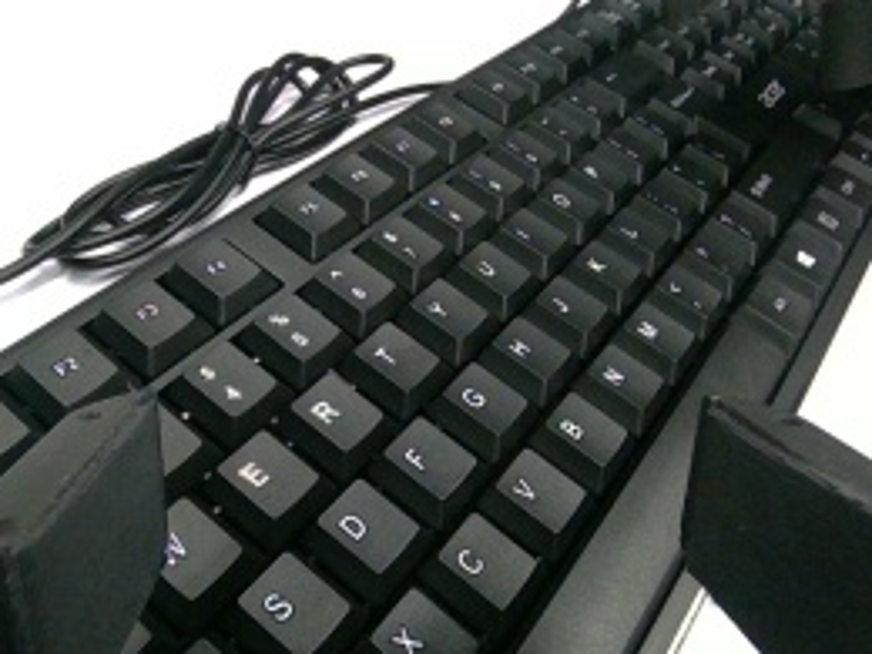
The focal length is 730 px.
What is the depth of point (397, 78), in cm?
25.3
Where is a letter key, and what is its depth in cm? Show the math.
Pixel: (420, 461)
Edge pixels: (392, 440), (464, 501)
Span in the image = sqrt((464 - 392)**2 + (501 - 440)**2) = 94 px
True span ~ 1.7 cm
Distance = focal length * true span / span in the image = 730 * 1.7 / 94 = 13.2 cm
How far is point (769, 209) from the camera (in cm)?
20.4
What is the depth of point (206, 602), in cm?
11.3
